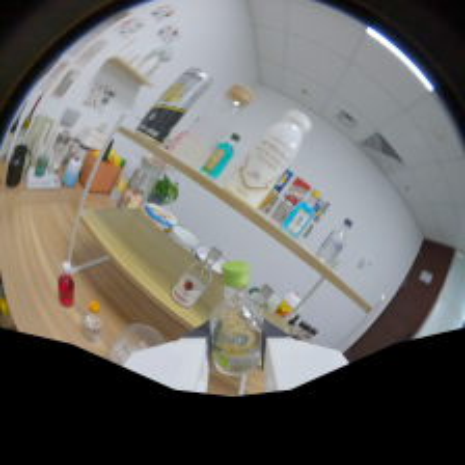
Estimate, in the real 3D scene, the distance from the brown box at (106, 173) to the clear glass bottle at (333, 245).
33.0 in
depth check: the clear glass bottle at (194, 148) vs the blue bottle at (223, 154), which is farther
the blue bottle
